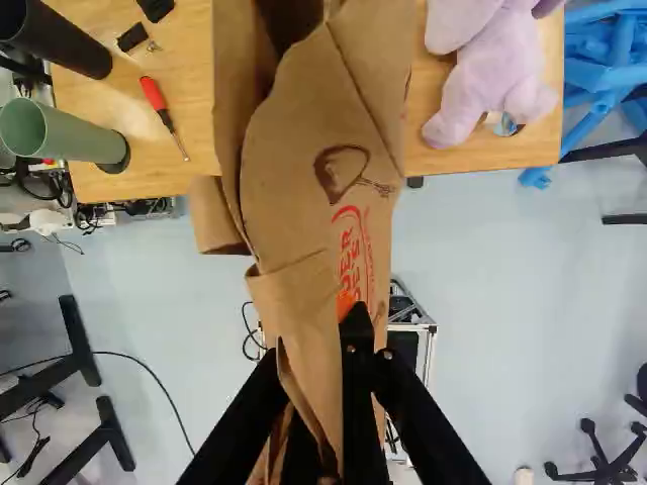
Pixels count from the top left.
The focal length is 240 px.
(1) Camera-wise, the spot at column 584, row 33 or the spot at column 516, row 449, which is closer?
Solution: Should be the spot at column 584, row 33.
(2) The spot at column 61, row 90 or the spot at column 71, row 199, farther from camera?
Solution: The spot at column 71, row 199 is the more distant one.
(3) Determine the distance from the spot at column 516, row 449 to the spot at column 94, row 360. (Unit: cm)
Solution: Around 259.6 centimetres.
